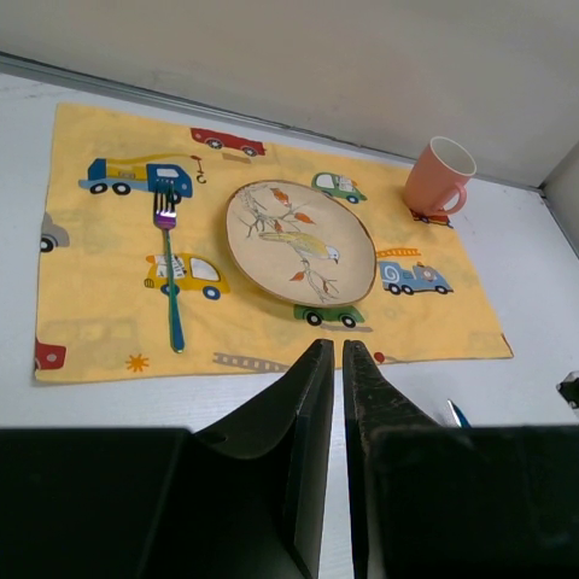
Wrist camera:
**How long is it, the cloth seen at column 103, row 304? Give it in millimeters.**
557 millimeters

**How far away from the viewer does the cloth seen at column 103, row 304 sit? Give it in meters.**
0.439 meters

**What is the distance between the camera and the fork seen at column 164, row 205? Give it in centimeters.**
53.4 centimeters

